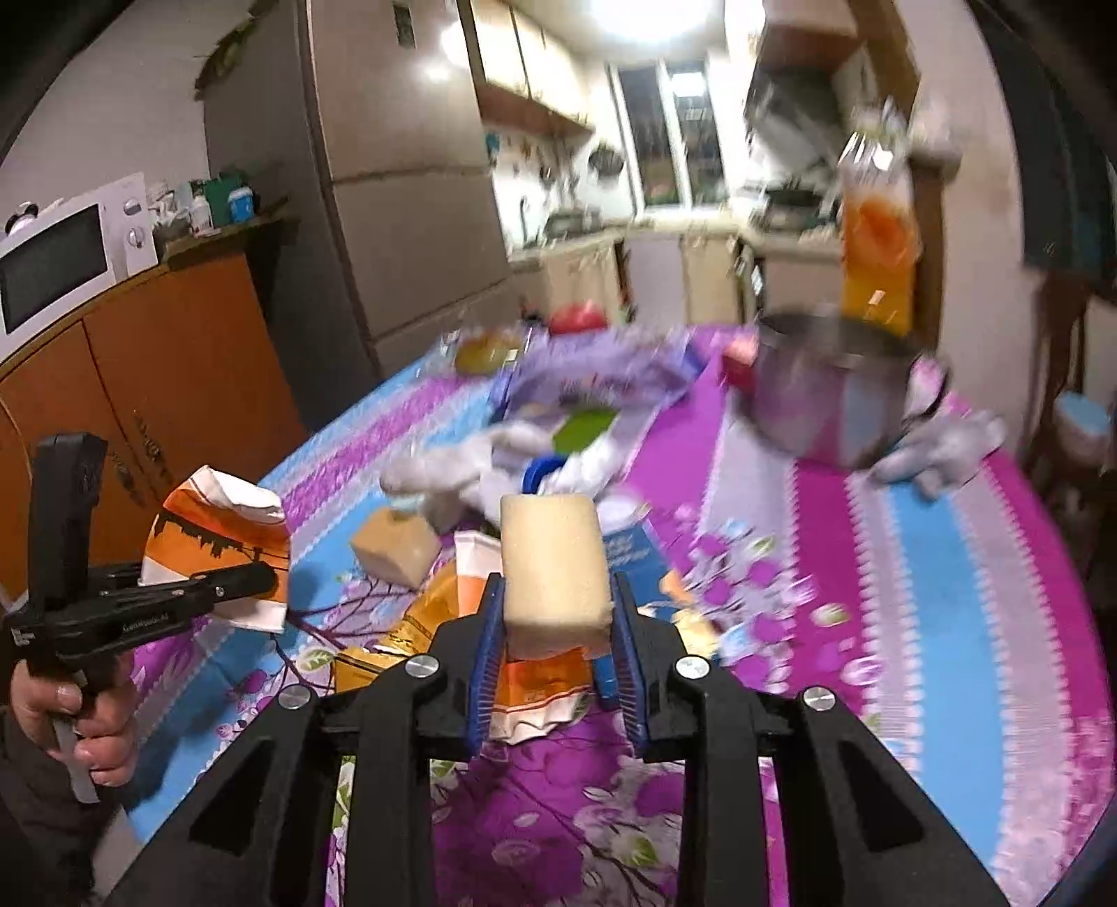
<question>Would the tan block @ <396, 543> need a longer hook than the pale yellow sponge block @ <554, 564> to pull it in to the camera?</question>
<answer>yes</answer>
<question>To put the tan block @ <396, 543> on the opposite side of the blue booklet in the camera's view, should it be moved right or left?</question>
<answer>right</answer>
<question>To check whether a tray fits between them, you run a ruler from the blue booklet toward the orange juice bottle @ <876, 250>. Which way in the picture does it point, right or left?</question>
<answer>right</answer>
